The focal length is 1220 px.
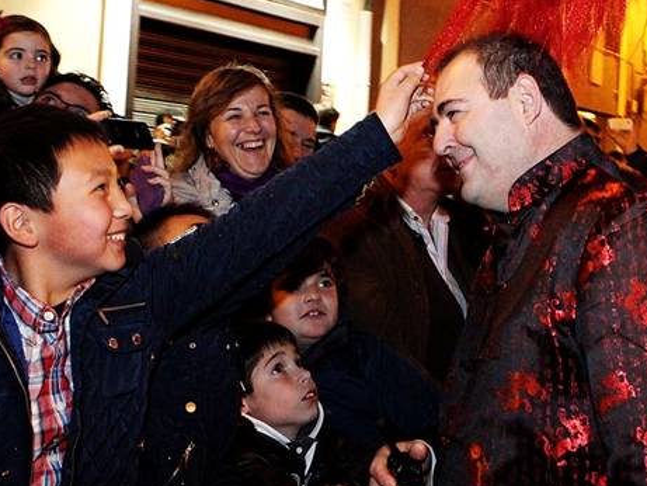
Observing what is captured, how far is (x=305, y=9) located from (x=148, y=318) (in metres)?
9.34

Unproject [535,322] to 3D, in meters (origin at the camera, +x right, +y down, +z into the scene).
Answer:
(0.40, 0.15, 2.31)

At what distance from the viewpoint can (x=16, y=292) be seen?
2.73 meters

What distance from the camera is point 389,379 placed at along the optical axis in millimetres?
3726

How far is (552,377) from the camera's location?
2.28m

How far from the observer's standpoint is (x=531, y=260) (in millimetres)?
2367

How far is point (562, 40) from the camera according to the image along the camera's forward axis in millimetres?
2498

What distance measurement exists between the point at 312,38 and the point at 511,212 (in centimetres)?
978

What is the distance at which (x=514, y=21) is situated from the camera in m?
2.54

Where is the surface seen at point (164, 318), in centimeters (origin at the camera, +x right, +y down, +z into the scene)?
(-34, 16, 281)

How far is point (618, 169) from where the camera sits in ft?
8.22

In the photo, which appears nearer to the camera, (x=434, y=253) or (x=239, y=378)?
(x=239, y=378)

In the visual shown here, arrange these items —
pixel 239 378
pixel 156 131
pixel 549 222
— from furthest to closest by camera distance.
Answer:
pixel 156 131, pixel 239 378, pixel 549 222

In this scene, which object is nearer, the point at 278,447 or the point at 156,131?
the point at 278,447

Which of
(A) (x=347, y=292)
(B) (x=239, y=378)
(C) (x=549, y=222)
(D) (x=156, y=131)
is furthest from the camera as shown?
(D) (x=156, y=131)

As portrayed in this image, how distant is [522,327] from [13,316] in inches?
42.9

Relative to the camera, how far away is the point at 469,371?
244 centimetres

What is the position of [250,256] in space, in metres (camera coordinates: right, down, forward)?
(-0.15, 0.03, 2.72)

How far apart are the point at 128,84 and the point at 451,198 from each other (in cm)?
462

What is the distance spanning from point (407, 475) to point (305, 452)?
0.70 meters

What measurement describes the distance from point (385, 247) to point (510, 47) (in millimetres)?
1880

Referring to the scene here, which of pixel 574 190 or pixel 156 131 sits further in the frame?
pixel 156 131

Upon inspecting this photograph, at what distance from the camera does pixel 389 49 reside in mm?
12988
